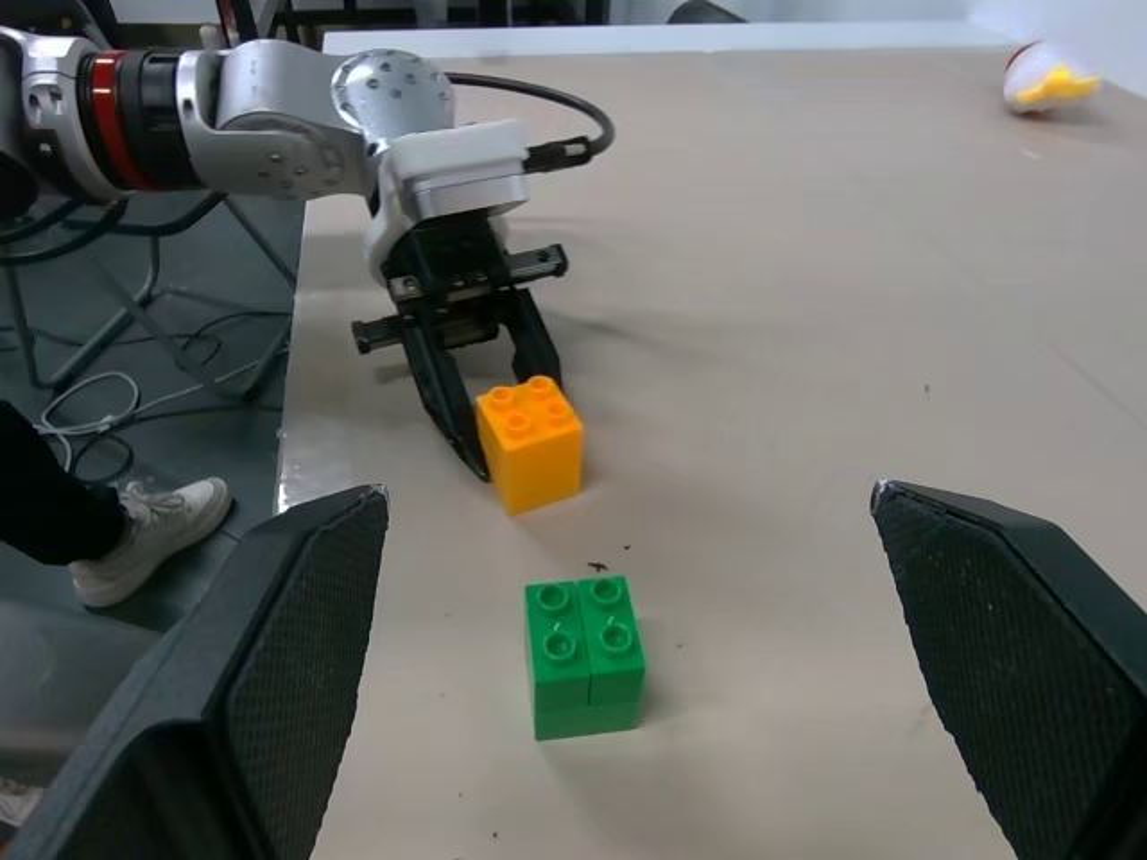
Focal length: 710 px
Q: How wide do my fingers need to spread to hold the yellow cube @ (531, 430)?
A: The yellow cube @ (531, 430): about 36mm.
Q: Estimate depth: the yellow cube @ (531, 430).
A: Its depth is about 241mm.
